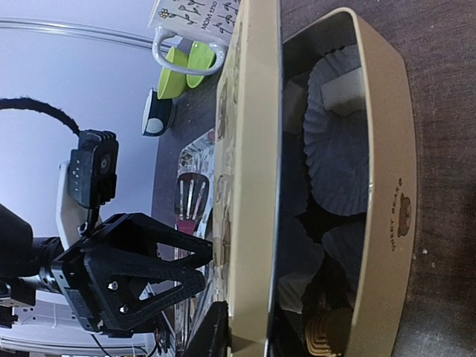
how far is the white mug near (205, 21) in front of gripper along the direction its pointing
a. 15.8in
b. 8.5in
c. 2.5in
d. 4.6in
b
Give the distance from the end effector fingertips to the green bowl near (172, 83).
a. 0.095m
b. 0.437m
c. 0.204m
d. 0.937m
b
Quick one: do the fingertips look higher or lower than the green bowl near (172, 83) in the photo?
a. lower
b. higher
a
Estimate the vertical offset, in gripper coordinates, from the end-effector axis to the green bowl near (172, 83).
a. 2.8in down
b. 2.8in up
b
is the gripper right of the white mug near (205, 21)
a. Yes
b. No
a
